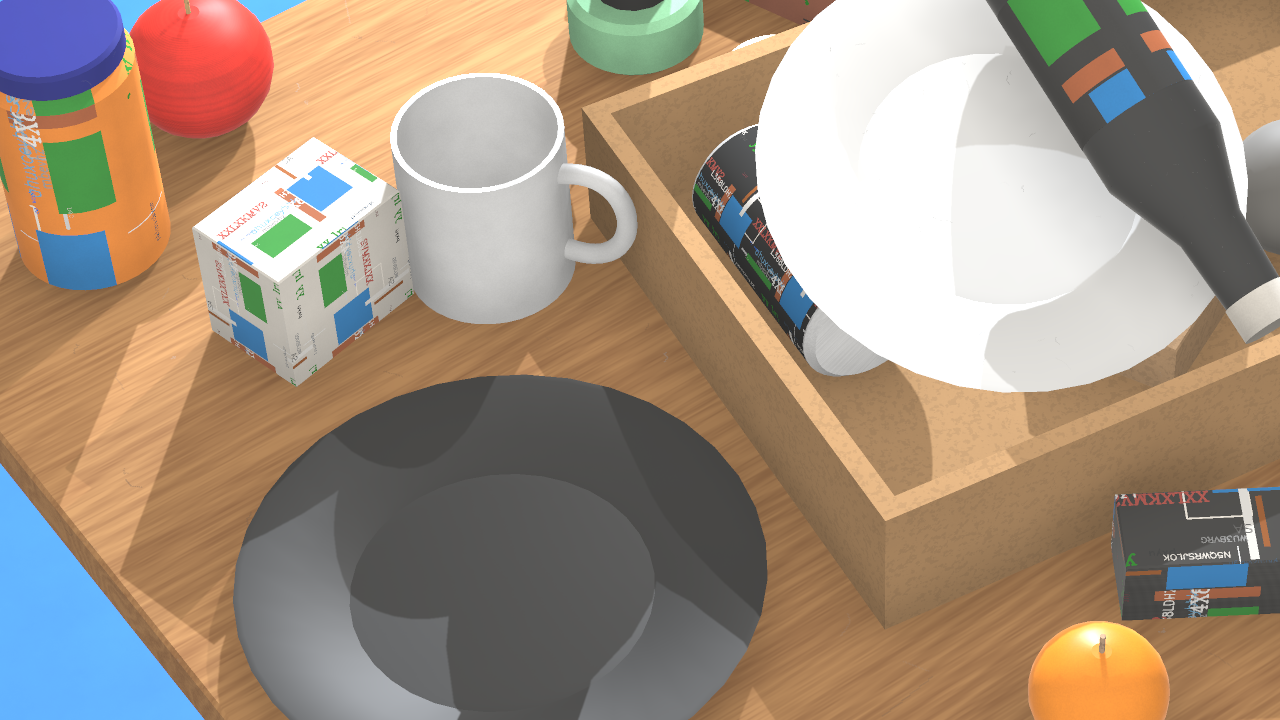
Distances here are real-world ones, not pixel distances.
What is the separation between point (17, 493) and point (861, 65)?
46.51 inches

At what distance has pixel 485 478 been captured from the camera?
163.8 centimetres

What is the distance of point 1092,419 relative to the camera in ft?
5.087

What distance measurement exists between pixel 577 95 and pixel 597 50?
25 mm

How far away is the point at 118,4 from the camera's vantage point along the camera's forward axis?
3047 mm

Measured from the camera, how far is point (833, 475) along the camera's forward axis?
1558 mm

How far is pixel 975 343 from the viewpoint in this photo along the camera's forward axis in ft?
5.272

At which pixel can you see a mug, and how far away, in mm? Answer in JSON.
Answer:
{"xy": [501, 226], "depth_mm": 1665}

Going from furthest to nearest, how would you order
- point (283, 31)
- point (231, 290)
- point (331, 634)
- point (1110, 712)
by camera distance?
point (283, 31) > point (231, 290) > point (331, 634) > point (1110, 712)

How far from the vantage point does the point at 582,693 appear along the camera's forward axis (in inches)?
60.98

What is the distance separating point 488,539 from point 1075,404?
0.933 ft

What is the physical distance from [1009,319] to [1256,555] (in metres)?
0.164

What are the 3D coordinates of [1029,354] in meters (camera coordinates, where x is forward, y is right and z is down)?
(1.605, 0.178, -0.003)

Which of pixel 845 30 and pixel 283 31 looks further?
pixel 283 31

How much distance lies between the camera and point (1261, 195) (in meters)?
1.672

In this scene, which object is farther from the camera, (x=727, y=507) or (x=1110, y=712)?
(x=727, y=507)

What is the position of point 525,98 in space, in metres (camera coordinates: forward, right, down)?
(1.702, -0.055, -0.127)

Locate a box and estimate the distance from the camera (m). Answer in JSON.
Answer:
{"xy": [304, 260], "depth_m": 1.646}

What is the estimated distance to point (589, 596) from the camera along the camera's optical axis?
1587 mm
